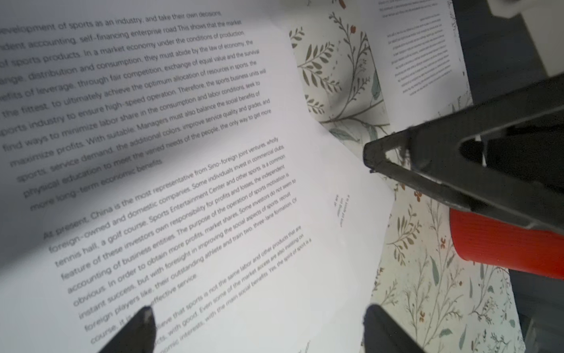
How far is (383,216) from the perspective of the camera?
0.272m

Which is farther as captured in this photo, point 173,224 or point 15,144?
point 173,224

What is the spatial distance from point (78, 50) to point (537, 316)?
785 millimetres

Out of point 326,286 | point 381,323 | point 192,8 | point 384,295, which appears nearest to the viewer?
point 381,323

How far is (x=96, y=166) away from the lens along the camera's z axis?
123 mm

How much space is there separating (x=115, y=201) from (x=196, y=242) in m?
0.048

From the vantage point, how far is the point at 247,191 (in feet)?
0.579

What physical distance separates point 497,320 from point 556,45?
1.448 ft

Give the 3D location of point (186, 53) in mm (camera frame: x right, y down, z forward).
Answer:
(-57, -68, 153)

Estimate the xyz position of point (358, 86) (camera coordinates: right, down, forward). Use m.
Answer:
(0.070, -0.079, 0.254)

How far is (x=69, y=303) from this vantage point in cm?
11.6

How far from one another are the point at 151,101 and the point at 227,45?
0.204 feet

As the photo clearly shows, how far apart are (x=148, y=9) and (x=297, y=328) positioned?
21.5 cm

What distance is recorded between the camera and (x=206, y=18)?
16.1 cm

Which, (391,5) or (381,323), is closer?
(381,323)

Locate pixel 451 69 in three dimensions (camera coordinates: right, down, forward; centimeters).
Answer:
(22.8, -13.7, 38.2)

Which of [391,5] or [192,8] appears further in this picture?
[391,5]

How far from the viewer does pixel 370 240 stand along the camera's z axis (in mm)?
258

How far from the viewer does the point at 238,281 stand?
171 millimetres

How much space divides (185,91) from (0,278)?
0.116 m

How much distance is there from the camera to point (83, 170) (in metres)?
0.120

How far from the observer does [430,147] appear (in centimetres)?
10.2

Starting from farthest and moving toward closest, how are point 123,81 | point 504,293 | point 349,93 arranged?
point 504,293, point 349,93, point 123,81
